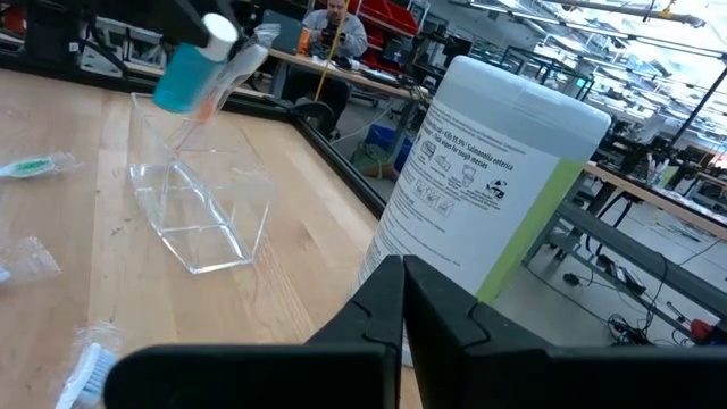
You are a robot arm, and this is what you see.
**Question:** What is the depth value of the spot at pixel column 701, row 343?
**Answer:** 1.77 m.

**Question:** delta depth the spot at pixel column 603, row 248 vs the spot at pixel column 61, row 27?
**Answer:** 2.30 m.

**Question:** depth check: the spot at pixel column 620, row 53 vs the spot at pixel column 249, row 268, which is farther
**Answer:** The spot at pixel column 620, row 53.

